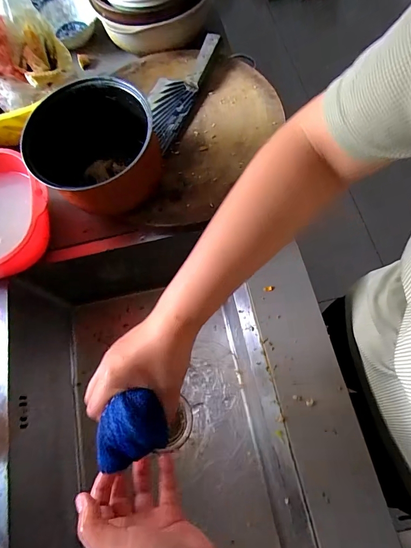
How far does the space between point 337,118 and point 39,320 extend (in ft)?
2.058

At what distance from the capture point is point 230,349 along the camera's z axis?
0.644 meters

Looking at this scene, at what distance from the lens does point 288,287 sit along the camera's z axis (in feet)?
1.614

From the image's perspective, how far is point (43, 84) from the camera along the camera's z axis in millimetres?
524

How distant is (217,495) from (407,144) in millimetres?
592

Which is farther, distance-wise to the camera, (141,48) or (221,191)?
(141,48)

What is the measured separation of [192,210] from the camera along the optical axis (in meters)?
0.518

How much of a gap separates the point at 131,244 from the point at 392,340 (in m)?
0.391

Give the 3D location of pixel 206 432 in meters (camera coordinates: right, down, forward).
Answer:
(0.001, 0.289, 0.604)

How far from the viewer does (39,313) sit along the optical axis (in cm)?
65.9

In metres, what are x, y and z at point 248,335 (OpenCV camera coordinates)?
(0.062, 0.089, 0.477)

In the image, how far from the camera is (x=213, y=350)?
0.649 meters

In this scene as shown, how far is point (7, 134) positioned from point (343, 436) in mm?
691

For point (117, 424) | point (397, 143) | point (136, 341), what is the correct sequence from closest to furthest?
point (397, 143) < point (117, 424) < point (136, 341)

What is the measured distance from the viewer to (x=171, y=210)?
1.699 ft

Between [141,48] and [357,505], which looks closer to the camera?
[357,505]

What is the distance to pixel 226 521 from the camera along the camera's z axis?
555 mm

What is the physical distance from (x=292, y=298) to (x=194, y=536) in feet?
1.021

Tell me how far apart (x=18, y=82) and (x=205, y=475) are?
2.347 feet

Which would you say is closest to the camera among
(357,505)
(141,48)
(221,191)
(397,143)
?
(397,143)

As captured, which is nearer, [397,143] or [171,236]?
[397,143]

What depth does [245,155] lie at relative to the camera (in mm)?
541

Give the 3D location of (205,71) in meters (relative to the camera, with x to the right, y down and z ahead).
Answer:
(0.000, -0.348, 0.571)
